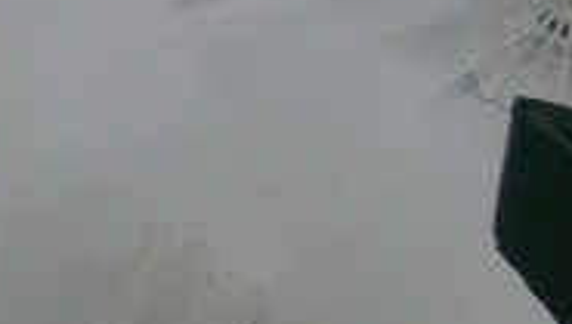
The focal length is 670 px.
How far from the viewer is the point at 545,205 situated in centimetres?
9.7

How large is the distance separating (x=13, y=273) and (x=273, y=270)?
75mm

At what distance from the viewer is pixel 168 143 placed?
0.225 m

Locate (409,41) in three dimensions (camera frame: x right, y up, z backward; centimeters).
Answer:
(4.7, 4.8, -27.1)

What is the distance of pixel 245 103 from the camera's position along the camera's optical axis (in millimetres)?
241

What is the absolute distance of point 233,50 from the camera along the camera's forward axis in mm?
260

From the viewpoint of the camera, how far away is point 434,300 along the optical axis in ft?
0.644

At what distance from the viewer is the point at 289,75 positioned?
0.828 feet

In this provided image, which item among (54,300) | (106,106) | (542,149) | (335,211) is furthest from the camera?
(106,106)

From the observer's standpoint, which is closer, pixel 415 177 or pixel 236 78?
pixel 415 177

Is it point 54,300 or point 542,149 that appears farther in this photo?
point 54,300

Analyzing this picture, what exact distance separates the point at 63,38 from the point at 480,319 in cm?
17.8

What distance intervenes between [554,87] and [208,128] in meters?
0.127

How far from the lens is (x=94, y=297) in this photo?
0.607 ft

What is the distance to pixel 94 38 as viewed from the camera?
0.259 m

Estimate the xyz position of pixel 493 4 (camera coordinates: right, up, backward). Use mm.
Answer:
(84, 65, -288)

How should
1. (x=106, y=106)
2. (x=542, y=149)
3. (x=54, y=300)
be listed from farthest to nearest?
(x=106, y=106) → (x=54, y=300) → (x=542, y=149)

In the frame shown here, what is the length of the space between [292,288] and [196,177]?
0.048 meters

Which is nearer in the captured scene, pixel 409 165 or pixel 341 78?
pixel 409 165

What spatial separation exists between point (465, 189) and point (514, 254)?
12.0 centimetres

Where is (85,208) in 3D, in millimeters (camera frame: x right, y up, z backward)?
(-63, -15, -205)

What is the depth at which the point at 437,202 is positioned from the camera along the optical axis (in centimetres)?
21.9

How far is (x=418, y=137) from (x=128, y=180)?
0.099m
